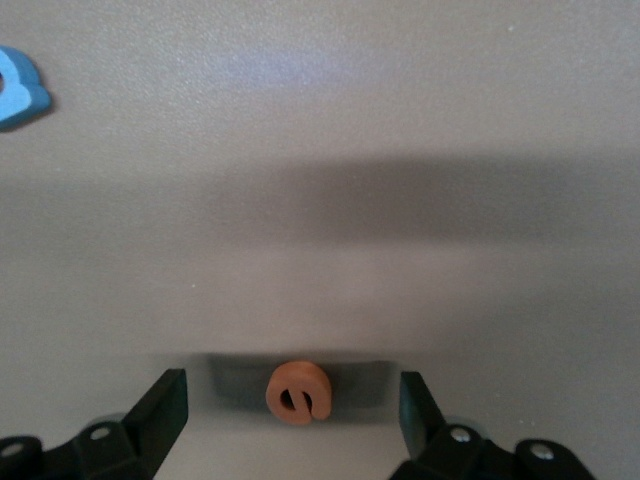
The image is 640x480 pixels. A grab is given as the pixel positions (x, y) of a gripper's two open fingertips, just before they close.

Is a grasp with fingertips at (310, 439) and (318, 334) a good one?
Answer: Yes

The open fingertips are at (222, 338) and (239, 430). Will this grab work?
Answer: No

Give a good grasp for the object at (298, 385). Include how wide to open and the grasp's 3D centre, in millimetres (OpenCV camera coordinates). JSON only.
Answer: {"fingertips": [[242, 376], [357, 399]], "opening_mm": 48, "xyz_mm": [-9, 60, 159]}

